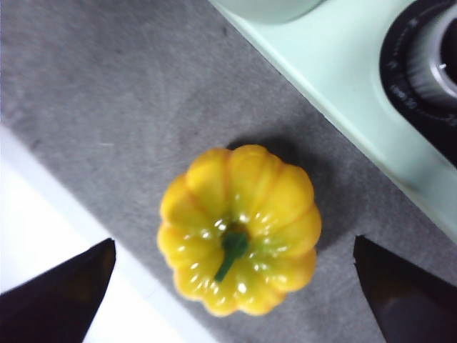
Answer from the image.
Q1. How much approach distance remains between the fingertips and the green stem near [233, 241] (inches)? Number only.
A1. 0.8

